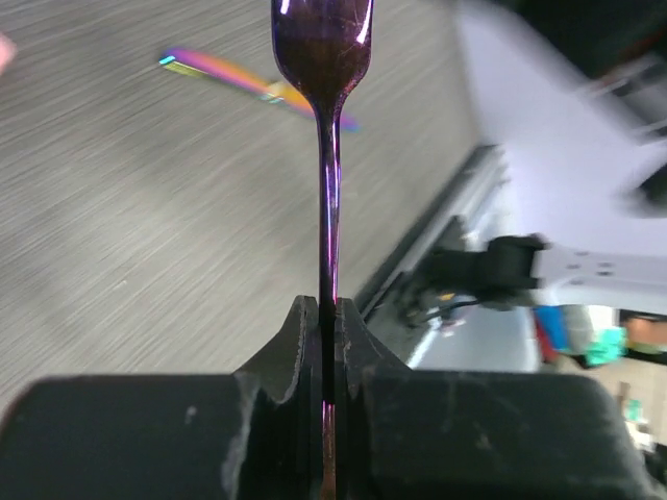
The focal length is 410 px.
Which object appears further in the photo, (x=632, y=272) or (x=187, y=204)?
(x=632, y=272)

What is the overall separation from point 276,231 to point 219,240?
0.060 metres

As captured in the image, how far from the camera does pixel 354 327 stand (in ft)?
0.354

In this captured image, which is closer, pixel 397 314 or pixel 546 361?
pixel 397 314

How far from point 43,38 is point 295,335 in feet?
0.818

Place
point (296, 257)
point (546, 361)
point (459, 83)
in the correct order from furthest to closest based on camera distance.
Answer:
1. point (546, 361)
2. point (459, 83)
3. point (296, 257)

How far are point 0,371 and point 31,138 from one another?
0.435 feet

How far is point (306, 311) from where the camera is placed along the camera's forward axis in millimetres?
122

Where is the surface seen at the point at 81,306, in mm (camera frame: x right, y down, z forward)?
(-159, 34, 255)

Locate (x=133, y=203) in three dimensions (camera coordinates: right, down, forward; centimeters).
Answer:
(-13.6, -3.3, 27.5)

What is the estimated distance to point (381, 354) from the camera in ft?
0.295

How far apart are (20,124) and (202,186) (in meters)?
0.116

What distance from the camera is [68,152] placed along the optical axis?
244 mm

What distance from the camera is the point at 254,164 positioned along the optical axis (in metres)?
0.347

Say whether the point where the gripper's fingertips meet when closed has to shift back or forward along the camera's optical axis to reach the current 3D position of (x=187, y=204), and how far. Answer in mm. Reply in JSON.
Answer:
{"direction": "forward", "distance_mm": 155}

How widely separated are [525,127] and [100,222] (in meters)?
0.685

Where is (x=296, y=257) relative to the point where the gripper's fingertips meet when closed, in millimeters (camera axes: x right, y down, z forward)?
(-33, -13, 241)

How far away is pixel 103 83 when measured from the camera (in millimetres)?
256

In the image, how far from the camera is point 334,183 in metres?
0.111

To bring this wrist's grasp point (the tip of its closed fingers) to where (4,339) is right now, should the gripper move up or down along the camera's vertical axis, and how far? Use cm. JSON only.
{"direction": "down", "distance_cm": 3.0}

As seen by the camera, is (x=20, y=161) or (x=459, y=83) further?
(x=459, y=83)

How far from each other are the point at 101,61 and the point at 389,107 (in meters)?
0.321

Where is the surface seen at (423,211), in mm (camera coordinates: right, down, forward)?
(122, -56, 563)

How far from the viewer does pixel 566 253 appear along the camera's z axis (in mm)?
459

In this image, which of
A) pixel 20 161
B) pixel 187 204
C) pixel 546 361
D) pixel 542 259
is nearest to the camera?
pixel 20 161

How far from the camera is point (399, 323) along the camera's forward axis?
1.716 feet

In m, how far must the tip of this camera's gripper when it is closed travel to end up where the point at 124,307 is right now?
0.187
